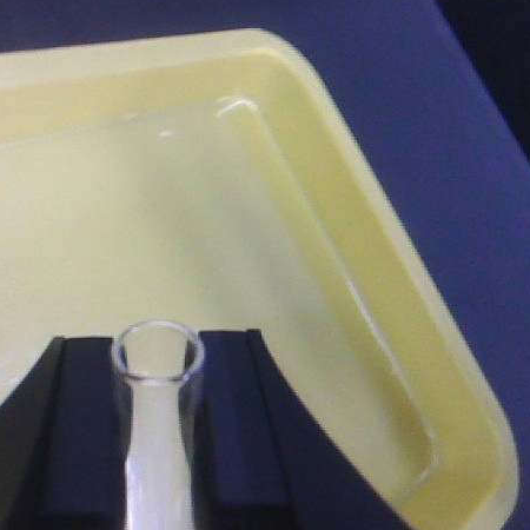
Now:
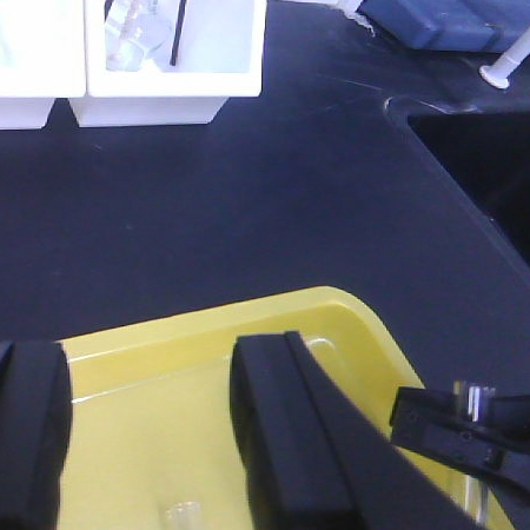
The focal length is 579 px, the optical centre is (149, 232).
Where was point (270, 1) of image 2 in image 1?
out of view
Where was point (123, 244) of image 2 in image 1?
out of view
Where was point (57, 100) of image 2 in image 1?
out of view
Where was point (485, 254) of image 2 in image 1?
[424, 24]
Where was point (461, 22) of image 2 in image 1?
out of view
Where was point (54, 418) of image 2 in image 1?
on the gripper
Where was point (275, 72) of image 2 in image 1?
out of view
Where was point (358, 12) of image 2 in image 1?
out of view
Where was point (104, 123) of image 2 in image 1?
out of view
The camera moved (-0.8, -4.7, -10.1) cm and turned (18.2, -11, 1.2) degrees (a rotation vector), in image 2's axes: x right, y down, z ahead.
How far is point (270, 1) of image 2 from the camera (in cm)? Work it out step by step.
Same point in image 1: out of view, so can't triangulate
Depth ≈ 72.8 cm
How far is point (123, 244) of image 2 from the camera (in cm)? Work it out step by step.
Same point in image 1: out of view, so can't triangulate
Depth ≈ 41.0 cm
